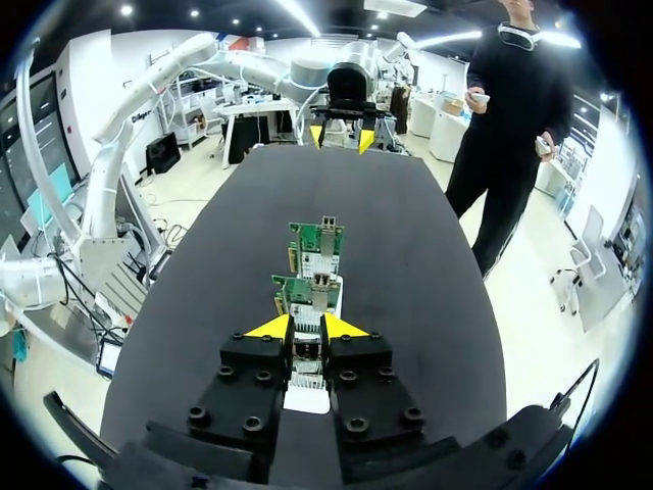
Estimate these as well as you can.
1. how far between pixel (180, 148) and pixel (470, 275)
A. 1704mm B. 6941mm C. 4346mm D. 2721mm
C.
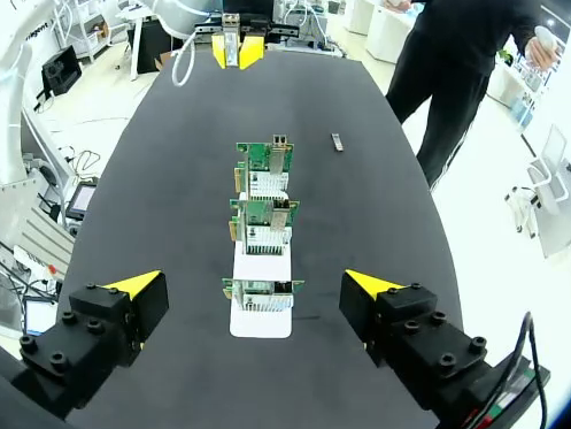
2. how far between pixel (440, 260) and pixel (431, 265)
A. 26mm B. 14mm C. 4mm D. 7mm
A.
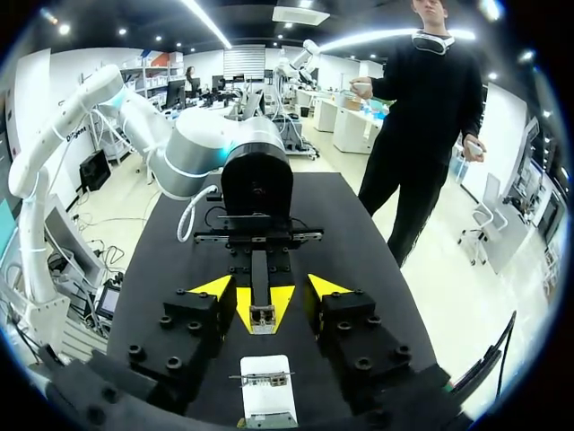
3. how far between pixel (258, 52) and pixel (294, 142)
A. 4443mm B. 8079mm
A.
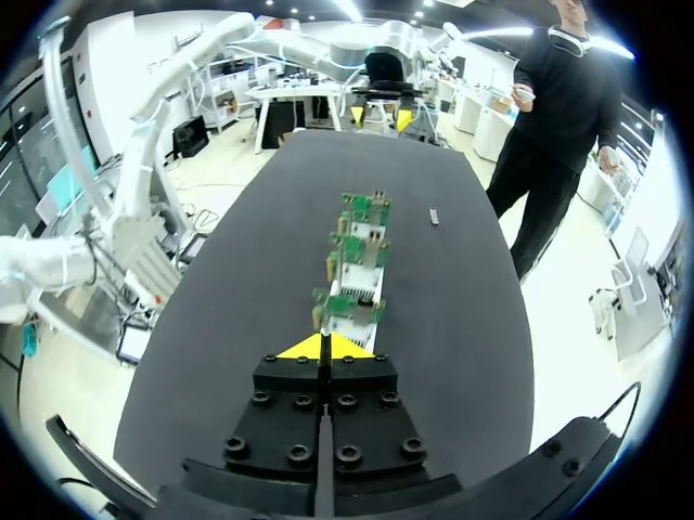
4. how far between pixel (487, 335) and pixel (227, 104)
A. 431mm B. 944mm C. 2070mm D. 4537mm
D.
